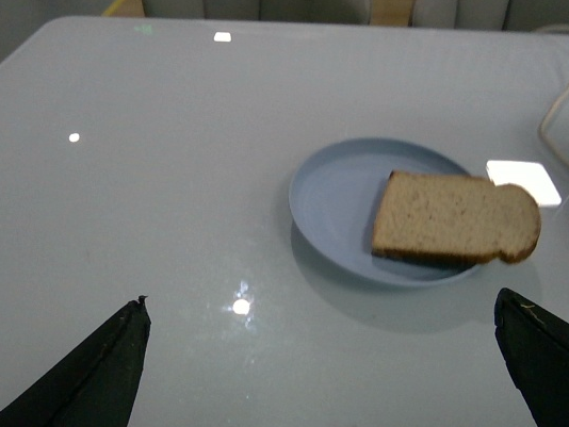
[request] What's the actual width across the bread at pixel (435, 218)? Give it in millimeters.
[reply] 135 mm
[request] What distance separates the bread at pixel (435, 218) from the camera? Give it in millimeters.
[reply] 382 mm
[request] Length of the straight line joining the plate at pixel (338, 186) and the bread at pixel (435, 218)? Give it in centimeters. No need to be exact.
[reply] 11 cm
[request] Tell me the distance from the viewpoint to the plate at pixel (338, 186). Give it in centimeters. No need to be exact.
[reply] 46 cm
